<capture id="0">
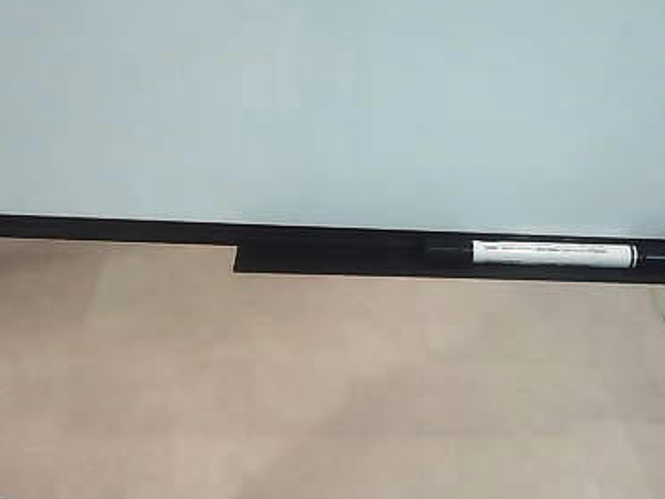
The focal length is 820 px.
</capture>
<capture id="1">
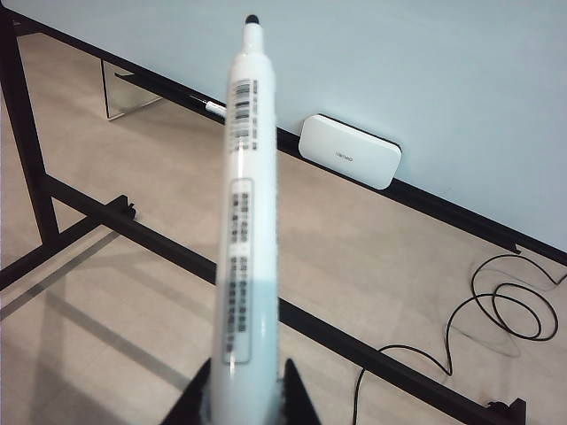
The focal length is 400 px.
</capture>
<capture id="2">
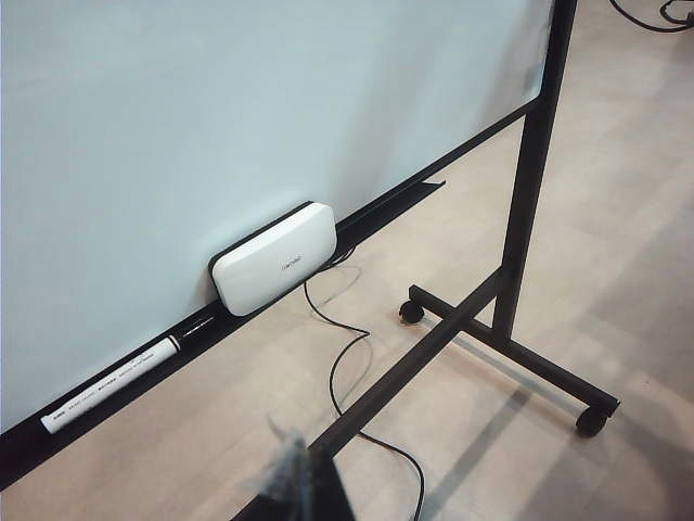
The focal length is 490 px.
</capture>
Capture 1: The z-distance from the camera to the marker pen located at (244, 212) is 0.10 m.
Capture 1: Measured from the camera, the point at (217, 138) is 1.84 m away.
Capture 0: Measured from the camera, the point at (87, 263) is 1.66 m away.
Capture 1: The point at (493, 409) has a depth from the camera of 1.02 m.
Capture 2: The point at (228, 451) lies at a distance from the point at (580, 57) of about 2.64 m.
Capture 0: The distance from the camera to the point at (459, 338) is 1.51 m.
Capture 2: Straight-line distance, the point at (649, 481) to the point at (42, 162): 1.11 m.
